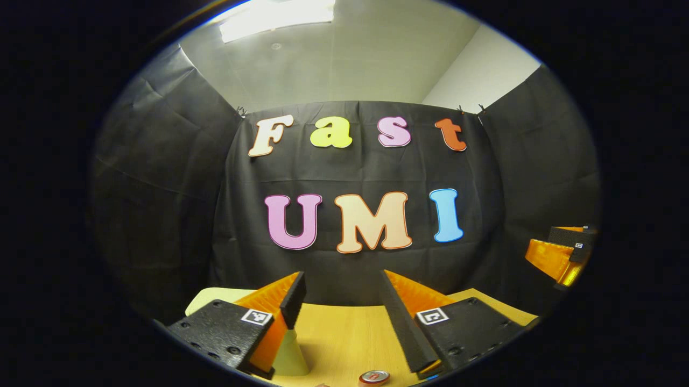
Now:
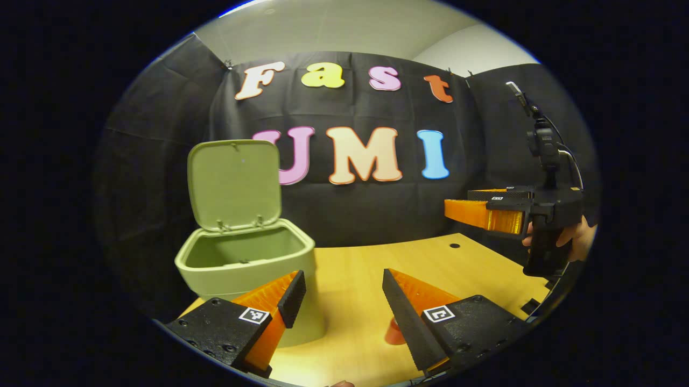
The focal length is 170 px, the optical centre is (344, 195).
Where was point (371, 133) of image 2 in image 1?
[380, 200]
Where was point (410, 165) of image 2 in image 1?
[421, 230]
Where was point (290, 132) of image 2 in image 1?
[299, 199]
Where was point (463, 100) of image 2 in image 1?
[477, 142]
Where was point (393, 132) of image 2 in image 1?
[403, 196]
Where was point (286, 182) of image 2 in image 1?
[295, 247]
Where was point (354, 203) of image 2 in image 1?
[362, 270]
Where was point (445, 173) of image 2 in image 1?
[459, 234]
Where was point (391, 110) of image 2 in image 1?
[401, 170]
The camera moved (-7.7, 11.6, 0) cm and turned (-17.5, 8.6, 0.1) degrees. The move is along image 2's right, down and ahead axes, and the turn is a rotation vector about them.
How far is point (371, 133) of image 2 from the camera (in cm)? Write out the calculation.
Match in image 1: (380, 200)
Lens distortion: too large to triangulate
Estimated depth ~ 73.4 cm
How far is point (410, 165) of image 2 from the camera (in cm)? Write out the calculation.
Match in image 1: (421, 230)
Lens distortion: too large to triangulate
Estimated depth ~ 75.0 cm
